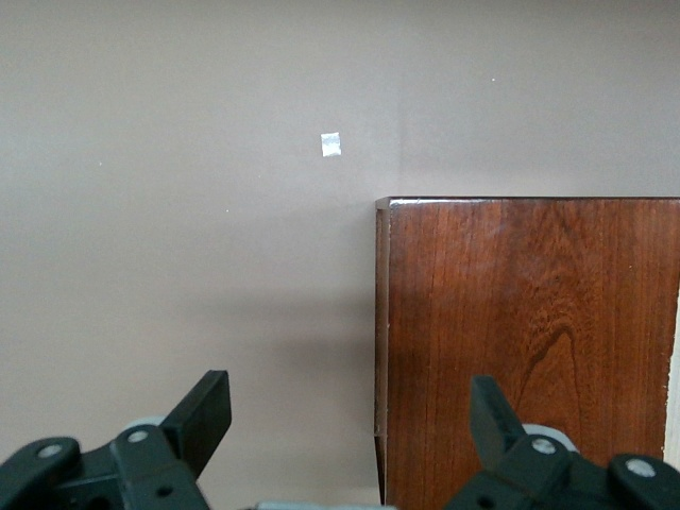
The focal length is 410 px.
The distance from the camera to the spot at pixel (x=625, y=136) is 54.3 cm.
Of the box at (x=526, y=341) and the spot at pixel (x=562, y=165), the one farther from the camera is the spot at pixel (x=562, y=165).
Looking at the spot at pixel (x=655, y=207) and the spot at pixel (x=439, y=68), the camera sits closer to the spot at pixel (x=655, y=207).
In this image, the depth of the spot at pixel (x=301, y=78) is roughly 53.7 cm.
The distance from the camera to the spot at pixel (x=136, y=112) is 54.3 cm.
